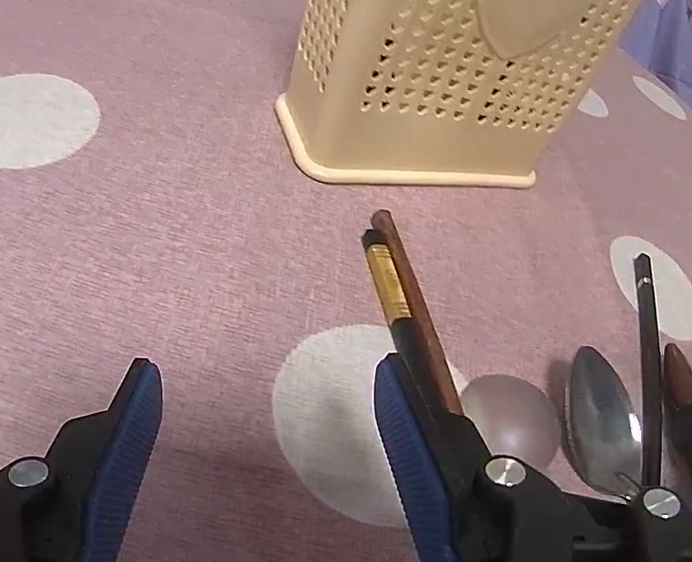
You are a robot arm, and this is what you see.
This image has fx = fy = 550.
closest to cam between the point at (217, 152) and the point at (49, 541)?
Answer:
the point at (49, 541)
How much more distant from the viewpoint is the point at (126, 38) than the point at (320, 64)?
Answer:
0.051 meters
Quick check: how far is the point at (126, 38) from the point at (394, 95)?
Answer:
0.156 meters
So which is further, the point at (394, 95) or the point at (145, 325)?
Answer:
the point at (394, 95)
